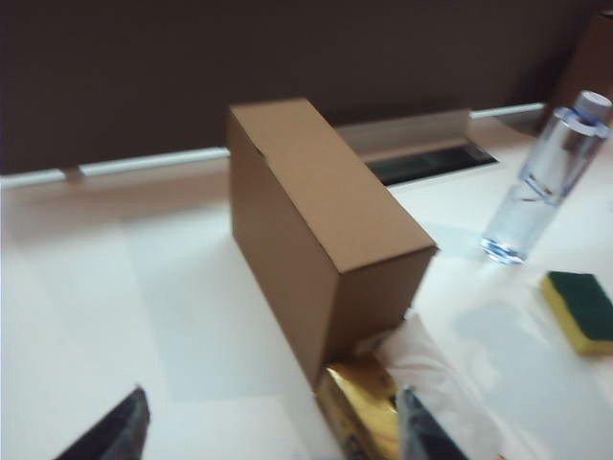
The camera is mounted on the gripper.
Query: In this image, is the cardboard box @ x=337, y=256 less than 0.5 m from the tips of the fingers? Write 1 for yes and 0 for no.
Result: 1
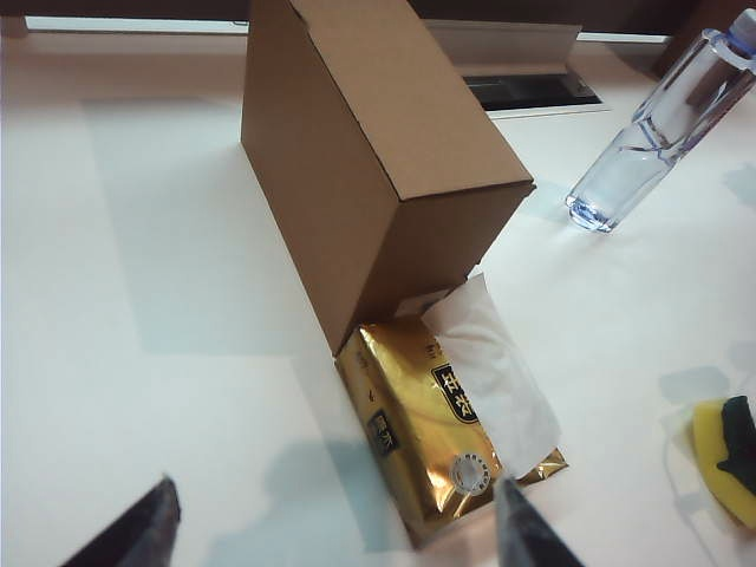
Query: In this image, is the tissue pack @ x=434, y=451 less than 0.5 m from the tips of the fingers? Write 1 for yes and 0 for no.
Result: 1
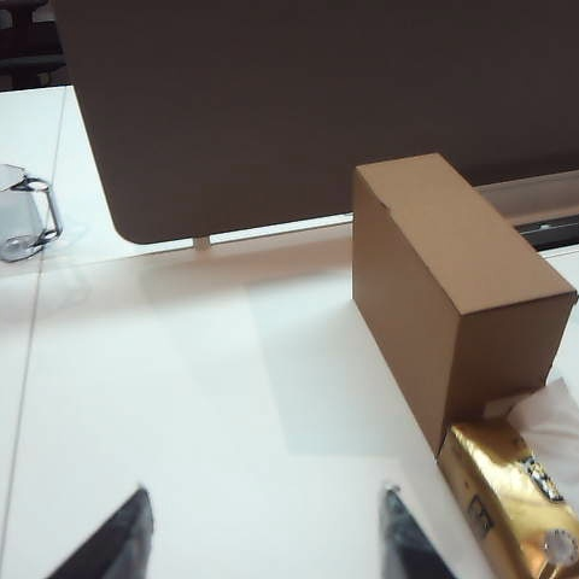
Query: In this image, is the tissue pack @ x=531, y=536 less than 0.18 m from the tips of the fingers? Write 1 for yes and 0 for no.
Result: 0
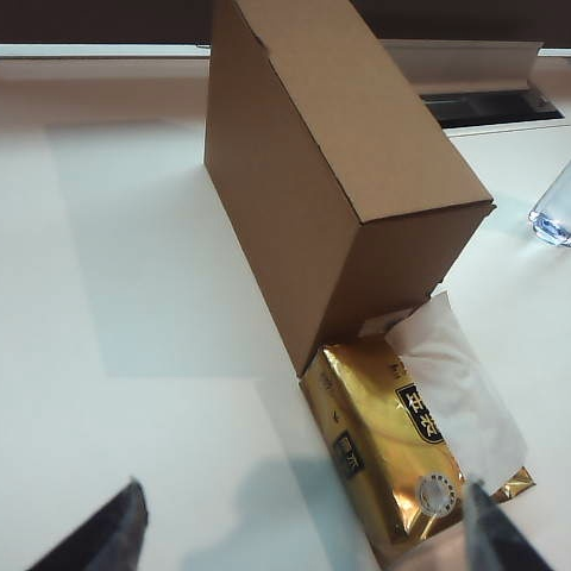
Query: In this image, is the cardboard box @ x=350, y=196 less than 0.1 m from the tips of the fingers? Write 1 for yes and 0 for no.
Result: 0
